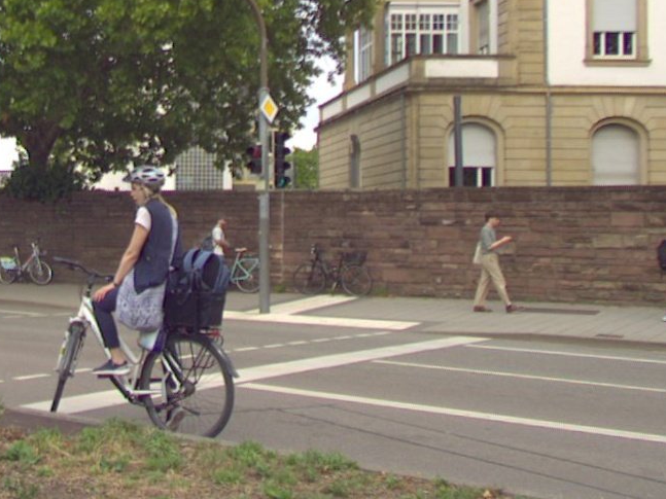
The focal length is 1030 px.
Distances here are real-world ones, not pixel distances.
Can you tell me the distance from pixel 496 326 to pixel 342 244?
5767 mm

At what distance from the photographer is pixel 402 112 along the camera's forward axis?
36058 millimetres

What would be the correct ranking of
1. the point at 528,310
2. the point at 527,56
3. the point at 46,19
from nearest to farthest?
1. the point at 46,19
2. the point at 528,310
3. the point at 527,56

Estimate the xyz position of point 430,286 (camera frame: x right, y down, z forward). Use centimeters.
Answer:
(189, 73, 2262)

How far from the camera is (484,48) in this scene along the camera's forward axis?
39.4m

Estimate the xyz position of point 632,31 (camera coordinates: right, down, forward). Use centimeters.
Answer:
(949, -706, 3741)

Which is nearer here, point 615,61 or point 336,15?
point 336,15

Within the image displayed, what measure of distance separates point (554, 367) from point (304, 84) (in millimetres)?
21537

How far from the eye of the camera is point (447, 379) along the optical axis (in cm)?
1112

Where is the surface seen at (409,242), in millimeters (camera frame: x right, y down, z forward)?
(1483, -166, 22700)

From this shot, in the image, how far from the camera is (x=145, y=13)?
19354 mm

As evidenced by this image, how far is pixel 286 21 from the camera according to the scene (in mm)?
25347

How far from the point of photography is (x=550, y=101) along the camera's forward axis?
120ft

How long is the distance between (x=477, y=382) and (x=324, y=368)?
1.50 metres

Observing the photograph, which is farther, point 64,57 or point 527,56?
point 527,56

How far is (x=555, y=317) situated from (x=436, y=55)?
2659 cm

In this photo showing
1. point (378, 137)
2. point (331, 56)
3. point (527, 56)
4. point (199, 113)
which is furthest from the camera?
point (378, 137)

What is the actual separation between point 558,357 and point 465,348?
1.26 m

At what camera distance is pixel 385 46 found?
133 feet

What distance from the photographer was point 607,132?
37449 millimetres

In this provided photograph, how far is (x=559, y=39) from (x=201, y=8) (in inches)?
789

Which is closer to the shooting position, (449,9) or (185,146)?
(185,146)

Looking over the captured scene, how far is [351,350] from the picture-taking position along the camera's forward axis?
13.9m
